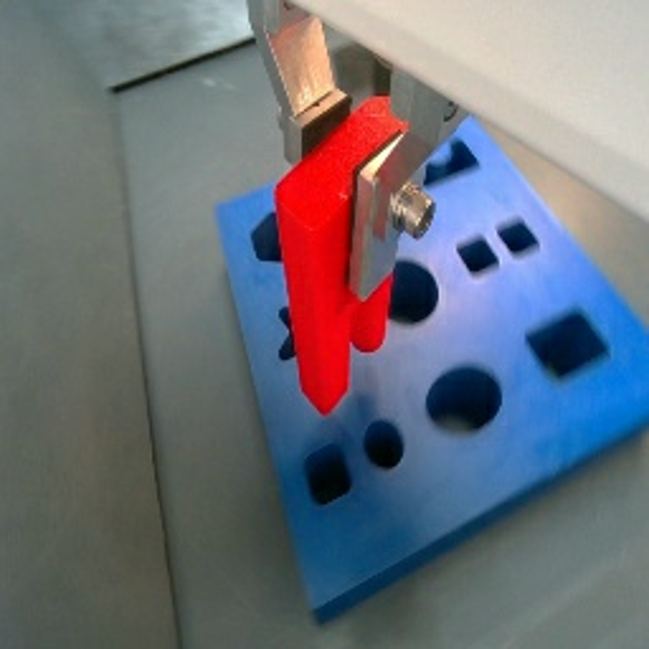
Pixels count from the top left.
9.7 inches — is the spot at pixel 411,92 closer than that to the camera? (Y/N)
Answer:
Y
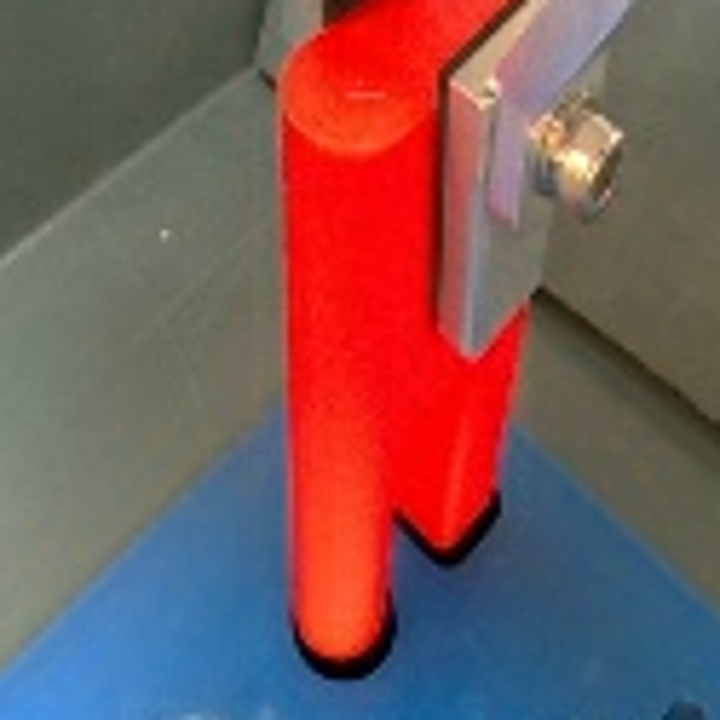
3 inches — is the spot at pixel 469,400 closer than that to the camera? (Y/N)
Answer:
N
